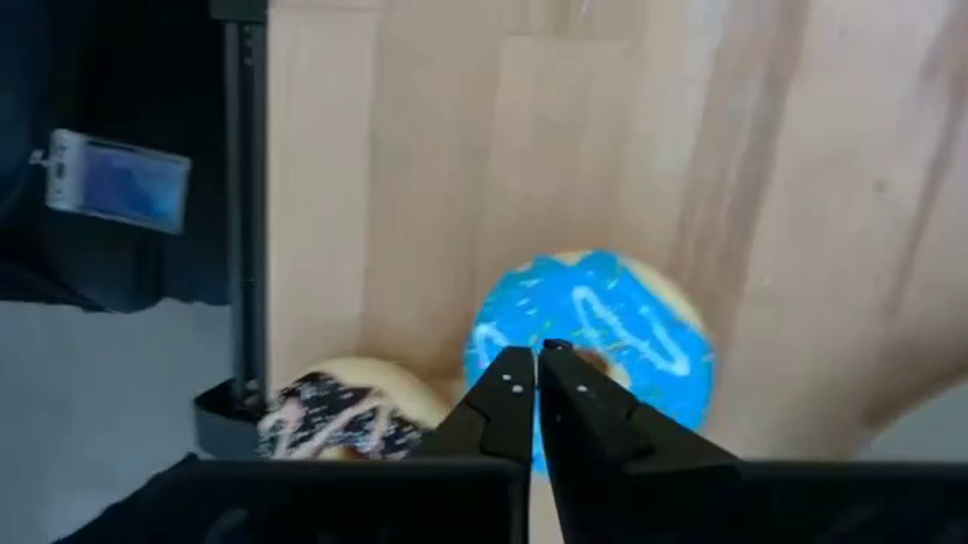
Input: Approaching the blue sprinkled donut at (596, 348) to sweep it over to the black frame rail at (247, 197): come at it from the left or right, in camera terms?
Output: Right
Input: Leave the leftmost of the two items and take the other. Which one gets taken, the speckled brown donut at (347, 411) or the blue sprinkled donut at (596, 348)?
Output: The blue sprinkled donut
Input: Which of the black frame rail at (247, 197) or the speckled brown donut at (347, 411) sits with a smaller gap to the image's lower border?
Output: The speckled brown donut
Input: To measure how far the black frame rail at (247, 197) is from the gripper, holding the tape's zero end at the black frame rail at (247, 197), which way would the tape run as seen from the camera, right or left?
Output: Right
